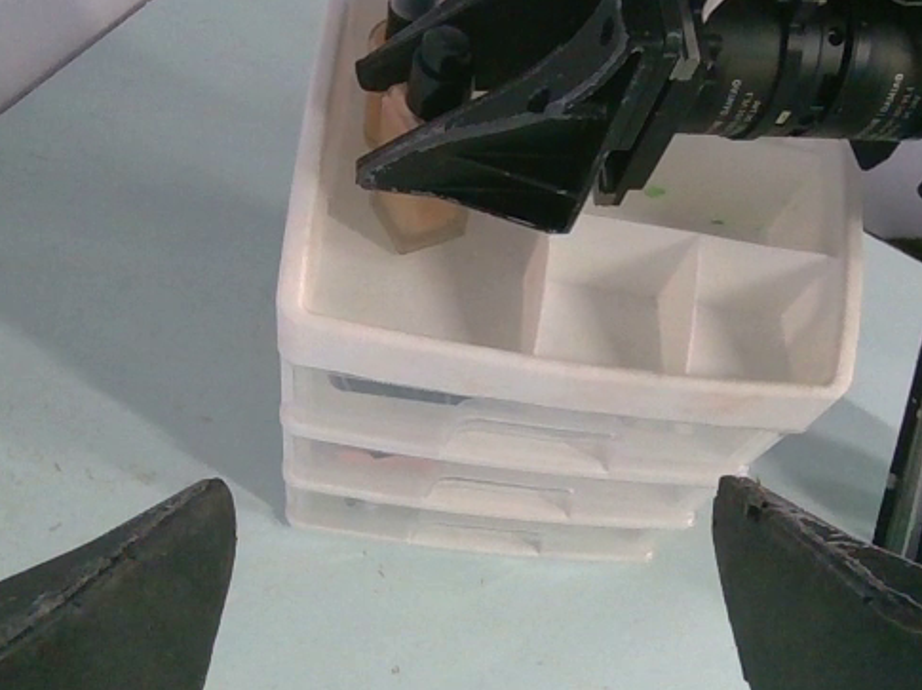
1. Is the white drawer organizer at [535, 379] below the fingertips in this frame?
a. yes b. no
b
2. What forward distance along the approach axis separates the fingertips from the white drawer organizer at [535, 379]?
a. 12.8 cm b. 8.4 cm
a
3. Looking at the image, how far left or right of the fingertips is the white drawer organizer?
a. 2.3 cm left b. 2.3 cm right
b
